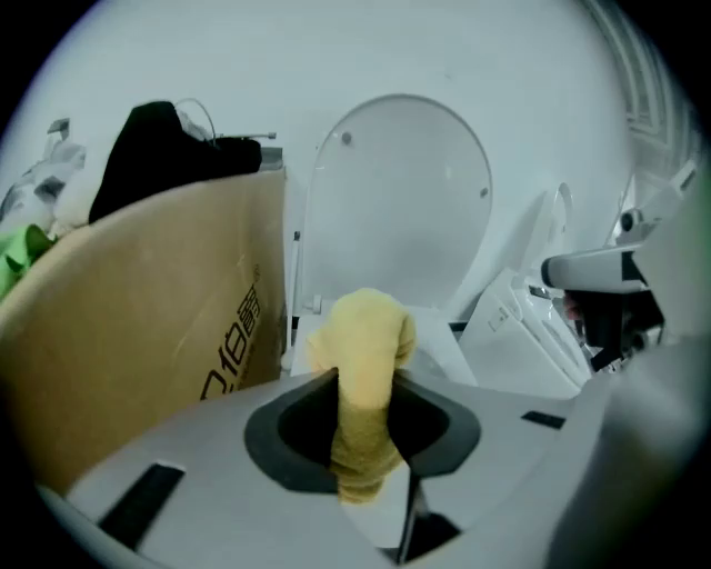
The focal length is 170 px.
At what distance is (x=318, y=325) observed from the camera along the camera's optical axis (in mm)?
306

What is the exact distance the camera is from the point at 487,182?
24.8 cm

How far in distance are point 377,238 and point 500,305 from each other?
701 millimetres

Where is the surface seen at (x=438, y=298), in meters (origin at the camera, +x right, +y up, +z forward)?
(0.200, -0.031, 0.385)

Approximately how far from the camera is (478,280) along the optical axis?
2.368 feet

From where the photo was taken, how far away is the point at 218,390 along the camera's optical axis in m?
0.17

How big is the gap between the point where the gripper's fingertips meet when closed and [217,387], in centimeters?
21.8

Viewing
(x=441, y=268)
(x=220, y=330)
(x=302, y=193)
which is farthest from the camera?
(x=302, y=193)

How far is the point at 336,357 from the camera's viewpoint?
0.329 ft

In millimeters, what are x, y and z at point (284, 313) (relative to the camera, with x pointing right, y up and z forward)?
(-290, -114, 646)

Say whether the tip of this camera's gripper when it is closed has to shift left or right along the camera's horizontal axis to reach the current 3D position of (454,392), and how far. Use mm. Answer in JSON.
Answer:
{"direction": "right", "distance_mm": 39}

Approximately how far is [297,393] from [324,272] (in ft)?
0.83

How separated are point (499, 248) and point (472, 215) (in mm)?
538

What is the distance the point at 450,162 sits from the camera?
8.95 inches

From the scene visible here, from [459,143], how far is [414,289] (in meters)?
0.30

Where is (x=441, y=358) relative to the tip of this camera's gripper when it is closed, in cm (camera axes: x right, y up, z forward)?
(17.2, -10.0, 20.6)

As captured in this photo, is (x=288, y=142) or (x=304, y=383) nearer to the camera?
(x=304, y=383)

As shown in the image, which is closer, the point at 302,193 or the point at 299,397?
the point at 299,397

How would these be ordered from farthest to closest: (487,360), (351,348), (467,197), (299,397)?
1. (487,360)
2. (467,197)
3. (351,348)
4. (299,397)

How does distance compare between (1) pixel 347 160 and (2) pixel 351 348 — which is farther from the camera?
(1) pixel 347 160

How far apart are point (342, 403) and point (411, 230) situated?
0.28 metres

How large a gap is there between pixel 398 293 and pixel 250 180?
0.35 meters

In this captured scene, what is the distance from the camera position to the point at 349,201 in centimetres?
24.6

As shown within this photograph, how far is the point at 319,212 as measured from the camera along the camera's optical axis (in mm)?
247

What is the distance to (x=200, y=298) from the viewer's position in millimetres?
144

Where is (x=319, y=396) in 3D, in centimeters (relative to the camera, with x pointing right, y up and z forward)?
(-1.9, -5.8, 7.8)

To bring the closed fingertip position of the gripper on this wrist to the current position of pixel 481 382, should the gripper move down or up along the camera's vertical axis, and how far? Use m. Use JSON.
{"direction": "down", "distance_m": 0.422}
